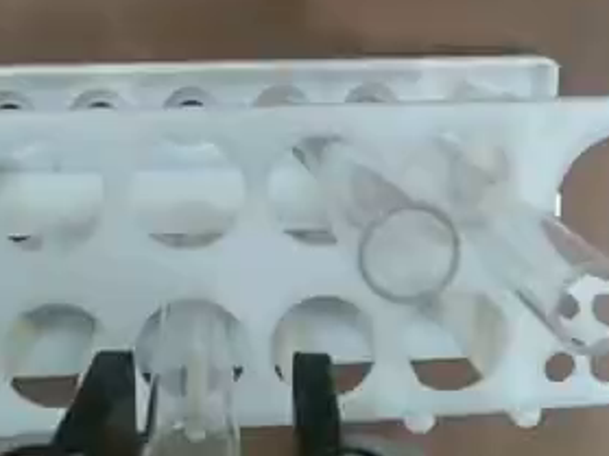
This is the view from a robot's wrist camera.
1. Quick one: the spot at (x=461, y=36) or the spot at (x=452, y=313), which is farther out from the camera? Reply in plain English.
The spot at (x=461, y=36) is further.
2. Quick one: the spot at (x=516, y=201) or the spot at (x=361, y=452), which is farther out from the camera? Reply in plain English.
The spot at (x=516, y=201) is further.
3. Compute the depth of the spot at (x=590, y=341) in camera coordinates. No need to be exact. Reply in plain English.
Close to 19 cm.
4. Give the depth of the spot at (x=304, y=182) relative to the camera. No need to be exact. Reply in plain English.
The depth is 17 cm.
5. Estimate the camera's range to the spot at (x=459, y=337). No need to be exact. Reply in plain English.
Estimated at 19 cm.
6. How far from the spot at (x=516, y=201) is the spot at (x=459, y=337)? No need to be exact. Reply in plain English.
About 3 cm, straight-line.
